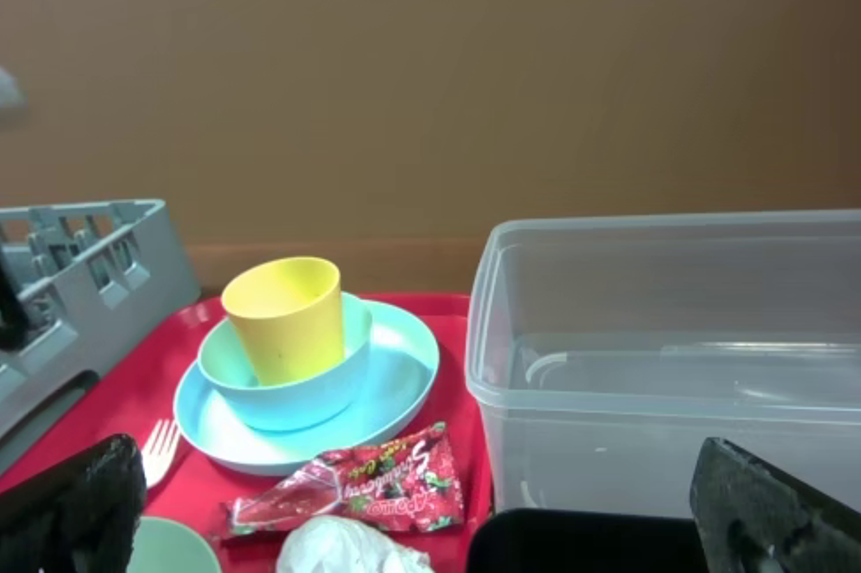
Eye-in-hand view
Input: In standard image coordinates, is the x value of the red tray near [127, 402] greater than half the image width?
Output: no
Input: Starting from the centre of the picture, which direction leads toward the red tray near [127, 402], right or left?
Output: left
